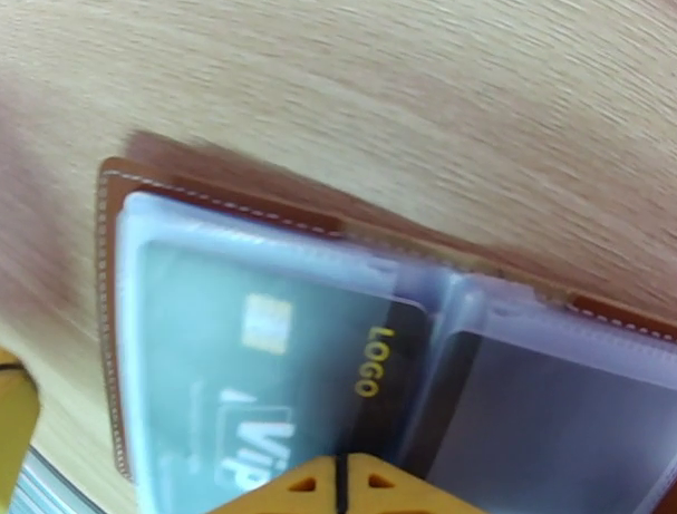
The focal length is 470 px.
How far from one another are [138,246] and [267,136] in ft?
0.111

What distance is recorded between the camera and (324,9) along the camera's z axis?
0.078m

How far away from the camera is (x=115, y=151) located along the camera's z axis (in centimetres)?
10.4

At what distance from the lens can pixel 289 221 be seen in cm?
8.6

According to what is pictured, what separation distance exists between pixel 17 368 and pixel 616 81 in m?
0.147

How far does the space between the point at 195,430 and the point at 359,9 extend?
0.095 m

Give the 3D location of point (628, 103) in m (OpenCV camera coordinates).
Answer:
(0.049, -0.026, 0.065)

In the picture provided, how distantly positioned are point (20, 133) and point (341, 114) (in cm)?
10.6

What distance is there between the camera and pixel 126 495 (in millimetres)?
151

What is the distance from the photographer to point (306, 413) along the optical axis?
89 mm

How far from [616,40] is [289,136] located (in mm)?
63

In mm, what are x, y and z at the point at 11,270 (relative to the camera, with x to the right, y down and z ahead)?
(-117, 6, 137)

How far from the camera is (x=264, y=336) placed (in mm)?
86

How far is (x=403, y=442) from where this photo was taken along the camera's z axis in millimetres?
85

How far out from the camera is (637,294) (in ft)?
0.240

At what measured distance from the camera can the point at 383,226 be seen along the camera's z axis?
3.41 inches

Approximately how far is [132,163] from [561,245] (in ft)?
0.292

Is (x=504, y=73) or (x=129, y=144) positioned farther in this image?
(x=129, y=144)

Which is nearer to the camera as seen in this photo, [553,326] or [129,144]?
[553,326]

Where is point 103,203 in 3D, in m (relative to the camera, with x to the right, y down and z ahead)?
(-0.054, -0.012, 0.097)

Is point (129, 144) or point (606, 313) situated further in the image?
point (129, 144)
